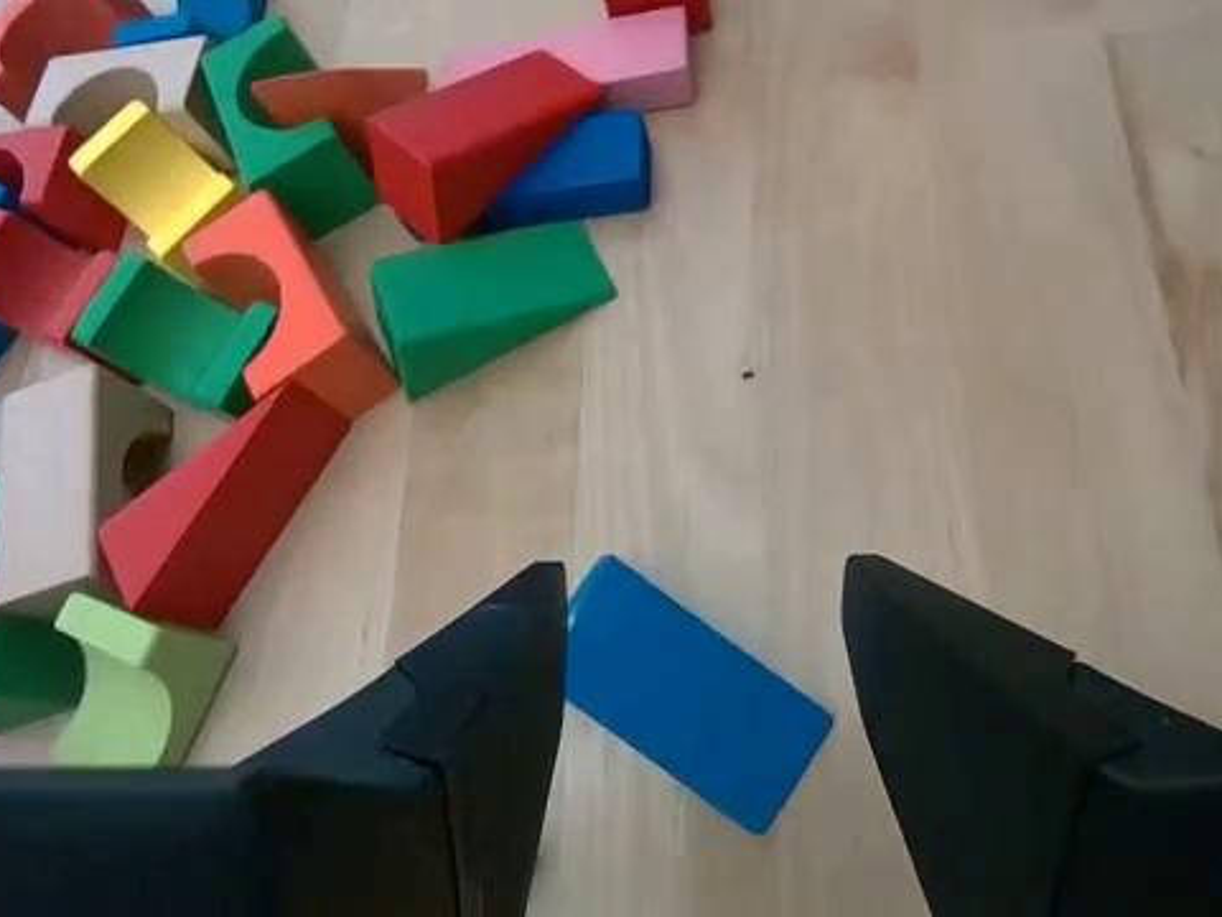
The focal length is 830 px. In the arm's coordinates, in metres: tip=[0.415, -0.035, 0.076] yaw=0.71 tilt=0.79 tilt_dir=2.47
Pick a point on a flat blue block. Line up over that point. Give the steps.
Flat blue block: at (696, 689)
Where the gripper would land: (739, 694)
Gap right in the picture ≈ -0.009 m
Gap up in the picture ≈ 0.001 m
Picture right, in the arm's axes = (cos(yaw), sin(yaw)) = (cos(0.71), sin(0.71)) = (0.758, 0.652)
Picture up, in the arm's axes = (-sin(yaw), cos(yaw)) = (-0.652, 0.758)
Move = gap right · picture right + gap up · picture up = -0.009 · (0.758, 0.652) + 0.001 · (-0.652, 0.758) = (-0.007, -0.005) m
Target = tip + move = (0.415, -0.035) + (-0.007, -0.005) = (0.408, -0.040) m
Distance to move = √((-0.007)² + (-0.005)²) = 0.009 m
Lined up already (within 0.02 m)? 0.009 < 0.02, so yes
